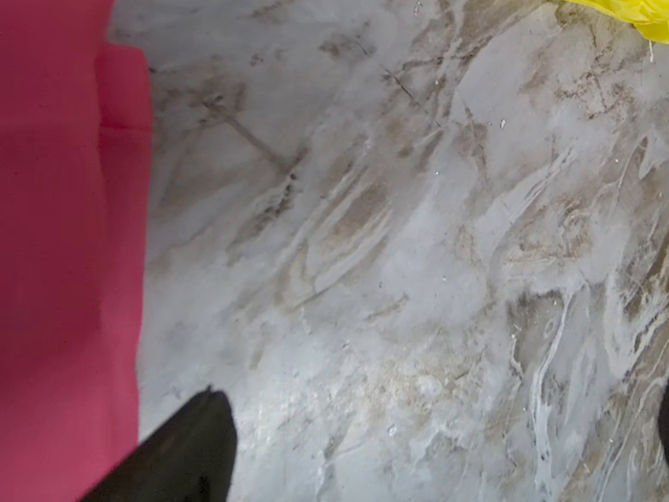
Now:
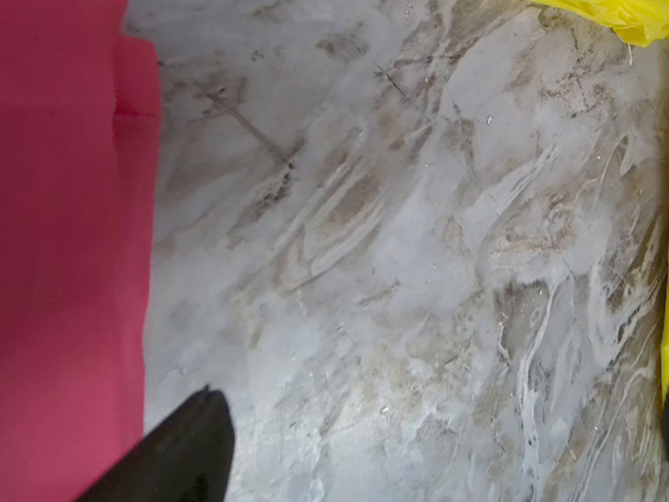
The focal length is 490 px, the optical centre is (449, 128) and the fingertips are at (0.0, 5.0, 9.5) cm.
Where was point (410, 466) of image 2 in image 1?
[419, 486]
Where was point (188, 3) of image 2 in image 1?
[182, 4]
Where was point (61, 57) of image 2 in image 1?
[37, 71]
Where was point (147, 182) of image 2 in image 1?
[138, 199]
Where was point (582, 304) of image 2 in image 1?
[597, 314]
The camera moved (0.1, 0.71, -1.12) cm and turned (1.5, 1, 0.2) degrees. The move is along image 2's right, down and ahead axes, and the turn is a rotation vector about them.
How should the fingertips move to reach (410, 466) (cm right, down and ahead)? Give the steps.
Match in image 1: (419, 486)
Lens distortion: small
Without the rotation = (419, 486) rotated by (-1.5, -1, -0.2) degrees = (411, 507)
Parallax in y = 507 − 466 = 41 px
Pixels from centre = 507 − 128 = 379 px
Depth = (focal length × move down − pixels from centre × move ahead) ÷ parallax = (490 × 0.71 − 379 × (-1.12)) ÷ 41 = (347.9 − (-424.48)) ÷ 41 = 772.38 ÷ 41 = 18.8 cm
Right of the camera ≈ -1.5 cm
Down from the camera ≈ 12.1 cm
Offset = (right, down, depth) − fingertips = (-1.5, 12.1, 18.8) − (0.0, 5.0, 9.5) = (-1.5, 7.1, 9.3) cm
Would the fingertips close on that exact spot? no
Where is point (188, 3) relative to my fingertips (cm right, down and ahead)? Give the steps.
Match in image 1: (182, 4)
Lens distortion: small
Without the rotation = (182, 4) rotated by (-1.5, -1, -0.2) degrees = (172, 17)
Parallax in x = 172 − 188 = -16 px
Pixels from centre = 172 − 449 = -277 px
Depth = (focal length × move right − pixels from centre × move ahead) ÷ parallax = (490 × 0.1 − (-277) × (-1.12)) ÷ (-16) = (49 − 310.24) ÷ (-16) = -261.24 ÷ (-16) = 16.3 cm
Right of the camera ≈ -8.7 cm
Down from the camera ≈ -3.9 cm
Offset = (right, down, depth) − fingertips = (-8.7, -3.9, 16.3) − (0.0, 5.0, 9.5) = (-8.7, -8.9, 6.8) cm
Would the fingertips close on that exact spot? no
